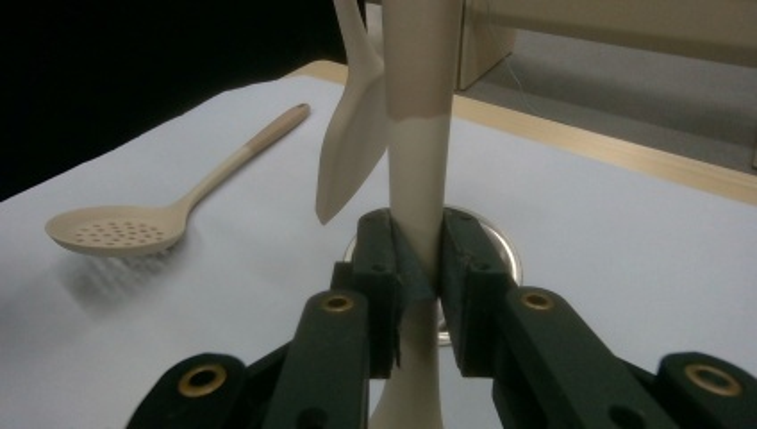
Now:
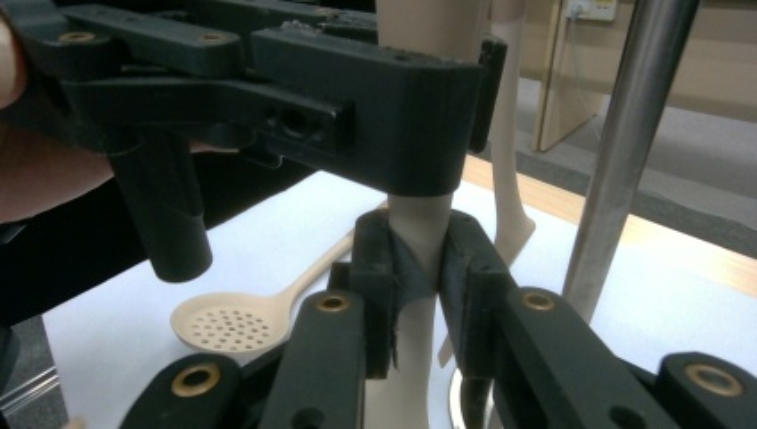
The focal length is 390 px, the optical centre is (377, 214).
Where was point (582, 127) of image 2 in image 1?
[498, 66]
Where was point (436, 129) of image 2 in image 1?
moved
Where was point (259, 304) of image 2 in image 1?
[154, 216]
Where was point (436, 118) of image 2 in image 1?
moved
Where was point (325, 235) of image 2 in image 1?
[225, 150]
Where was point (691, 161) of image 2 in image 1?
[593, 92]
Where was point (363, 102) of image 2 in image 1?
moved
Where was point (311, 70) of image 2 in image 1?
moved
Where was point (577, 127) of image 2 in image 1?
[494, 66]
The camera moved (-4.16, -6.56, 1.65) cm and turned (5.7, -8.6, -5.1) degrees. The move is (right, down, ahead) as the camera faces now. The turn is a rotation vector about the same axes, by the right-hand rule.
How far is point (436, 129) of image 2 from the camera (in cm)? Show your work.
In image 1: it moved, so can't triangulate
Depth ≈ 5.2 cm
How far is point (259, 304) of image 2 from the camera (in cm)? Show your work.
In image 1: (154, 216)
Lens distortion: small
Without the rotation = (154, 216) rotated by (-5.7, 8.6, 5.1) degrees = (224, 237)
Disparity in y = 237 − 304 = -67 px
Pixels from centre = 237 − 214 = 23 px
Depth = (focal length × move down − pixels from centre × move ahead) / disparity = (390 × (-6.56) − 23 × 1.65) / (-67) = (-2558.4 − 37.95) / (-67) = -2596.35 / (-67) = 38.8 cm
